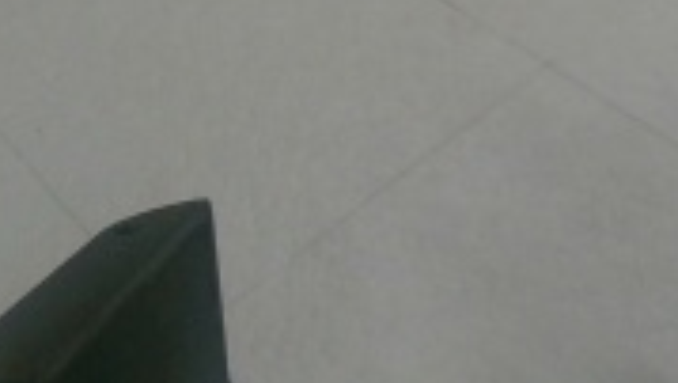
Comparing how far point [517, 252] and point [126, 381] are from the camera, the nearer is point [126, 381].
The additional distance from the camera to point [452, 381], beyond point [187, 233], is 42 mm.
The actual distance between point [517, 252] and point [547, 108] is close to 37 mm.
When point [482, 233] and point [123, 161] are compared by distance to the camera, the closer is point [482, 233].
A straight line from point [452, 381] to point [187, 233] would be 60 mm long.
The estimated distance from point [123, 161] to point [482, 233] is 74 mm.
